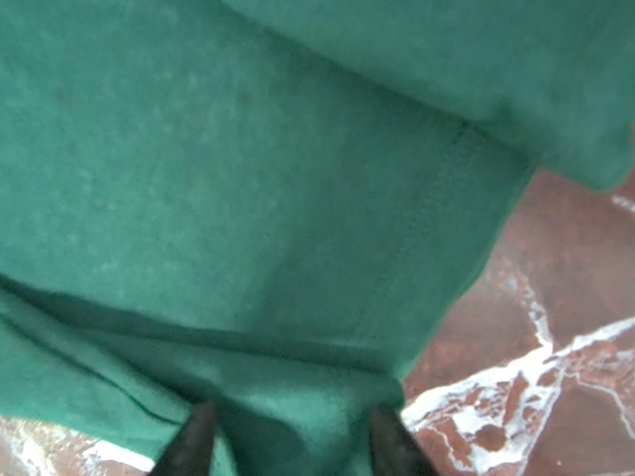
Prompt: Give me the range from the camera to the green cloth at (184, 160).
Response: 8.3 centimetres

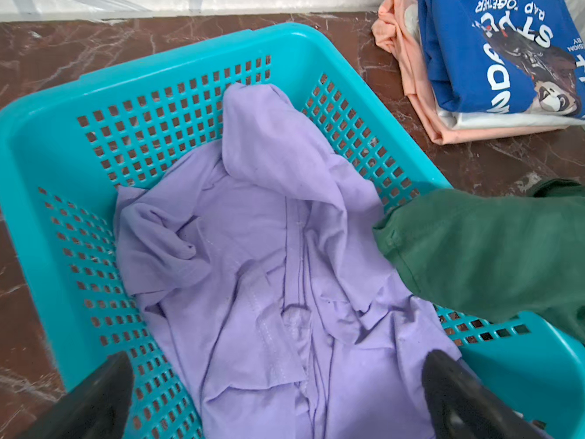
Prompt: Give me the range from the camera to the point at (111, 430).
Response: 8.5 centimetres

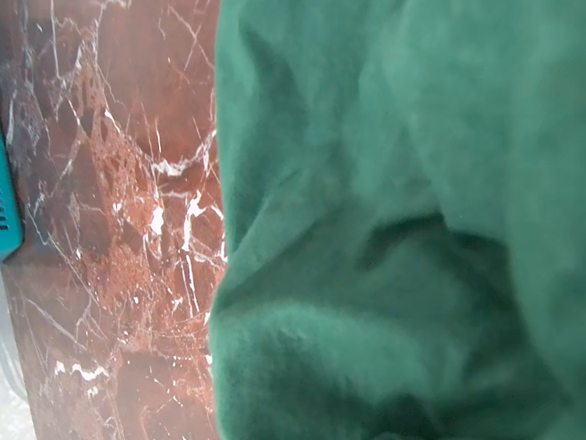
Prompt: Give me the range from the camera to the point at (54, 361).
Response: 52.9 centimetres

